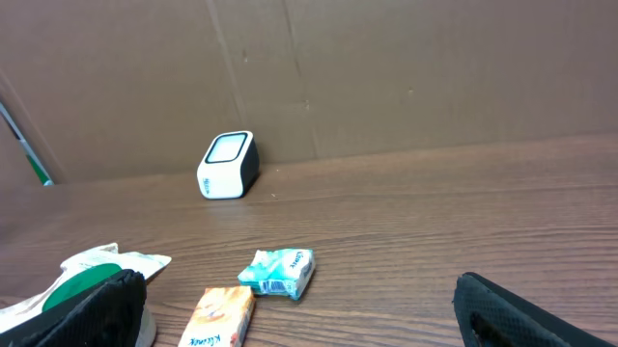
Between point column 324, row 174 and point column 190, row 325, the one that lies farther from the camera is point column 324, row 174.
Of the two, point column 412, row 115 and point column 191, row 120, the one nearest the camera is point column 412, row 115.
The camera is separated from point column 315, row 77 by 59.3 centimeters.
Measured point to point, point column 324, row 174 and point column 190, row 325 are 35.8 centimeters apart.
Point column 164, row 313 sits 35.1 centimeters from the camera.
The direct distance between point column 194, row 192 and point column 191, row 120 works out to 17.2 centimeters.
Point column 194, row 192 is at a depth of 64.3 centimeters.
